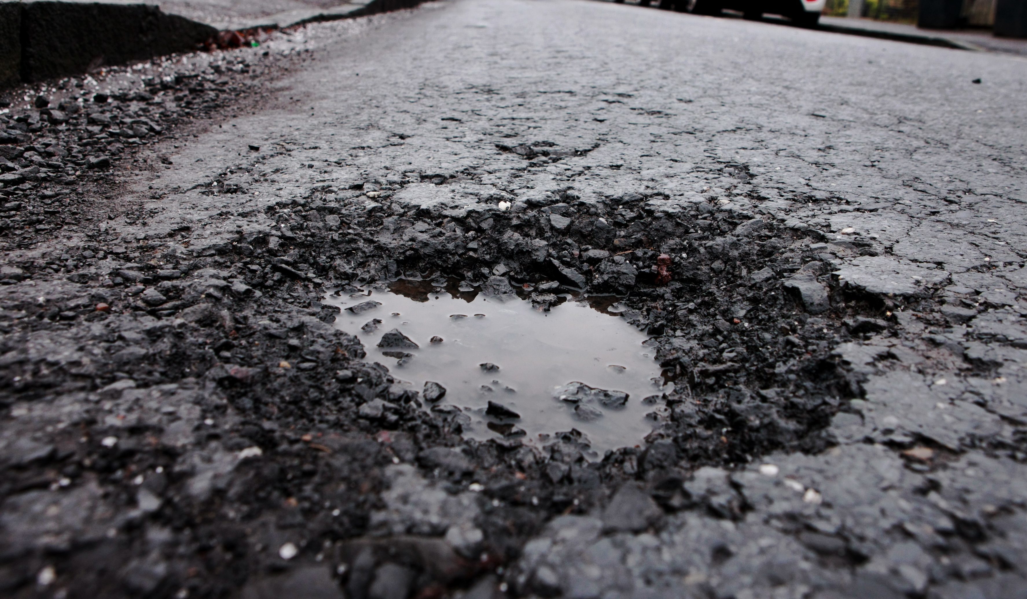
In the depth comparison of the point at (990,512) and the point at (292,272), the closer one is the point at (990,512).
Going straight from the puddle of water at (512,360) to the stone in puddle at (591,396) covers 7.5 centimeters.
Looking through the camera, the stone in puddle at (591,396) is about 55.0 centimeters away.
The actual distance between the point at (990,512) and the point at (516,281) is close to 40.0 centimeters.
